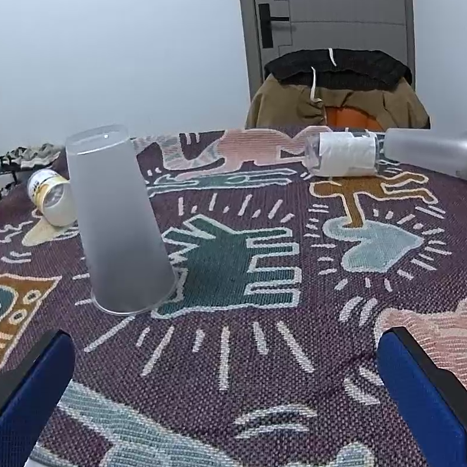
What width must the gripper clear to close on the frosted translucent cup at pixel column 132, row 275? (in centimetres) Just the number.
6.3

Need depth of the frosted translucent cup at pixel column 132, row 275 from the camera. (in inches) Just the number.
11.6

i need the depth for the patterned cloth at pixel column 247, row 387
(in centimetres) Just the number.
22.6

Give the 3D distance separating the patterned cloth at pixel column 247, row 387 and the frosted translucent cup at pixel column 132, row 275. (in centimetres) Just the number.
13.2

